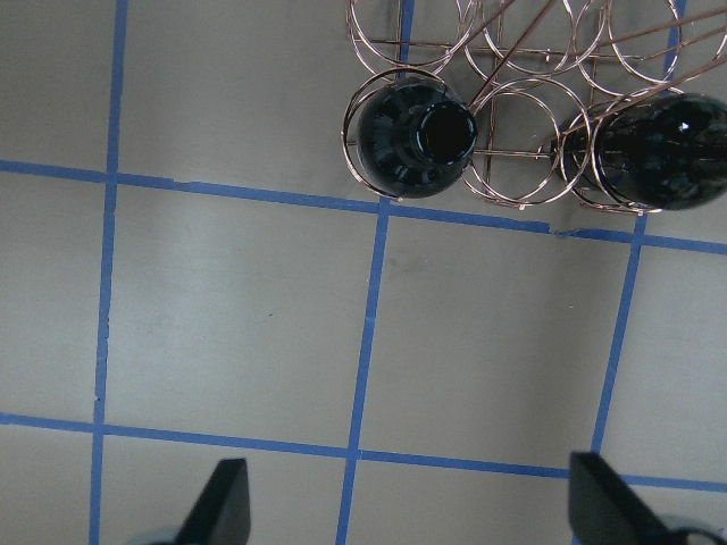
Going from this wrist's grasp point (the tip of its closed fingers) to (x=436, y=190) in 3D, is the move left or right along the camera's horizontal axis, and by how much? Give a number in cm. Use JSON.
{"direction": "right", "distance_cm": 2.9}

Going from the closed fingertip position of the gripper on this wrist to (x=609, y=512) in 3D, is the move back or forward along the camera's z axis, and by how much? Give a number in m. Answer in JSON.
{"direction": "back", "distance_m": 0.039}

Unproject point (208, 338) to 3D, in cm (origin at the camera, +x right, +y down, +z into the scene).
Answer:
(-15.1, 6.5, 48.9)

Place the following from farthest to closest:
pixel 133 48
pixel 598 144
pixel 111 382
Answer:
pixel 111 382 → pixel 133 48 → pixel 598 144

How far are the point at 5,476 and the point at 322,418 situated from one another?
1.031ft

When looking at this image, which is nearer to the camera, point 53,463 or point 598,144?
point 598,144

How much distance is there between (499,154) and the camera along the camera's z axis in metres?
0.467

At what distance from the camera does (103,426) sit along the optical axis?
0.500 metres

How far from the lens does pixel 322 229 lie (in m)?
0.476

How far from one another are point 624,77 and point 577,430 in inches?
13.03

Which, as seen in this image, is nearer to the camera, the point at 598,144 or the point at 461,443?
the point at 598,144

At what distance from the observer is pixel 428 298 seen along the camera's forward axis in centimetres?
48.7

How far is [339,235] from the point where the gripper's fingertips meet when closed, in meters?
0.332

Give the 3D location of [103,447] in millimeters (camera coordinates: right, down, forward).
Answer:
(-256, 172, 504)

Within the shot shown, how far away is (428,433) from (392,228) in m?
0.201

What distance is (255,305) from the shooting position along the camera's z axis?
48.5 cm

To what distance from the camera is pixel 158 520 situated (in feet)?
1.695

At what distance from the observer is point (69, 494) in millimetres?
510

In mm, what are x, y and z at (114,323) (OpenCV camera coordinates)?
(-237, 50, 485)

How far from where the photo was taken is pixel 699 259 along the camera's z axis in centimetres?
48.7

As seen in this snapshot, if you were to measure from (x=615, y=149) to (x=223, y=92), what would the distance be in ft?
1.043

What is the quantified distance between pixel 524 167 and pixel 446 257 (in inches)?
4.14

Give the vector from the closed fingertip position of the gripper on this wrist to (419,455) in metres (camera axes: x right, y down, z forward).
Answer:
(0.037, 0.122, 0.352)

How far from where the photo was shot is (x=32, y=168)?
0.461 meters

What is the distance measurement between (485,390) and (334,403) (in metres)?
0.145

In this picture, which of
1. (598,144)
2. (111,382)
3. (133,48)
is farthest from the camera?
(111,382)

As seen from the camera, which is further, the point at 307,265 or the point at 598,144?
the point at 307,265
